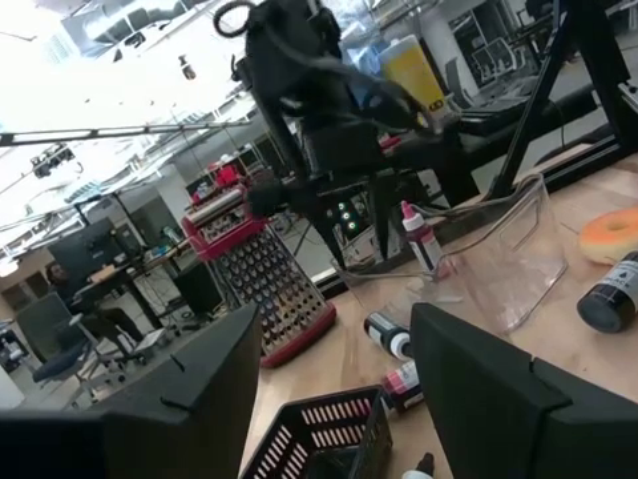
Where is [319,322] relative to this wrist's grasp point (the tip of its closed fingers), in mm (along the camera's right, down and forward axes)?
(-5, 107, 547)

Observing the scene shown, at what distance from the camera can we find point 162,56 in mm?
4581

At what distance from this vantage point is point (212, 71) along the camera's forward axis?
4.728 meters

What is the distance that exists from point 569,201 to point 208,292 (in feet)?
12.328

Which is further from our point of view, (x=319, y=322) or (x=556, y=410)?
(x=319, y=322)

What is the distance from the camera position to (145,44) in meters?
4.522

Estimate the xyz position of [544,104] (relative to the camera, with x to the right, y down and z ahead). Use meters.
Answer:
(0.352, -0.211, 0.689)

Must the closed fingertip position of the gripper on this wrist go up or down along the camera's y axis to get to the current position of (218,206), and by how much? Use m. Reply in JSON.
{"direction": "up", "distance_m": 0.068}

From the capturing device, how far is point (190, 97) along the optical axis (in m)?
4.724

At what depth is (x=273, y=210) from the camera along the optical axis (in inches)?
16.75

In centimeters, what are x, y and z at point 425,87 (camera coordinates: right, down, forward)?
(28.7, -41.1, 117.7)

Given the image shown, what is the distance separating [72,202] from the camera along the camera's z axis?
4.592m

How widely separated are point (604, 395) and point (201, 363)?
61 mm

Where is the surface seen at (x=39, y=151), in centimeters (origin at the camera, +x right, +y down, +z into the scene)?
(-301.8, -95.3, 447.1)

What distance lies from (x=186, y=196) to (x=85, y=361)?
2.164 m

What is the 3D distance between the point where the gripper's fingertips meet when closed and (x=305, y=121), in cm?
31.6

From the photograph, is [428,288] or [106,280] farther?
[106,280]

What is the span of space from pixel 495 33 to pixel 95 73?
3902 mm

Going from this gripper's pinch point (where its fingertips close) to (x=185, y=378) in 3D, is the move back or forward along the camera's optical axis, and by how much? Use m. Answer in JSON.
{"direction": "back", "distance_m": 0.044}

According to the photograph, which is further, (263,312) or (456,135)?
(456,135)

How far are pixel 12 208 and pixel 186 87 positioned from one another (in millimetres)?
2274

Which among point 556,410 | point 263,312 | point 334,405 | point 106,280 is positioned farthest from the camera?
point 106,280

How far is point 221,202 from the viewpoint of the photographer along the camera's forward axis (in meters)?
0.628

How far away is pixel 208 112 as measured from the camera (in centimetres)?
479.1

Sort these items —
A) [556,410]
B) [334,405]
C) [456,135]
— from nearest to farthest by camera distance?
[556,410] → [334,405] → [456,135]

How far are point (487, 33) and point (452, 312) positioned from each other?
4.091 metres

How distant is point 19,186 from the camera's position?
14.535 feet
